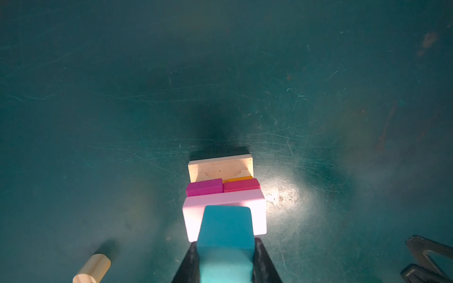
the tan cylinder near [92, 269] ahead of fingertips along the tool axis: 66 mm.
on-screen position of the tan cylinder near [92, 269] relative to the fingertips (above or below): Below.
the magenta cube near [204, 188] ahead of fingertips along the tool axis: 42 mm.
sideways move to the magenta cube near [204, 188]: Left: 14 mm.
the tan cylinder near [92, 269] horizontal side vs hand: Left.
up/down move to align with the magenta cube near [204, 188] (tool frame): Up: 8 mm.
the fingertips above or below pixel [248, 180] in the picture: Below.
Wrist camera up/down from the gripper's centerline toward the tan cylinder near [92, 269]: Down.
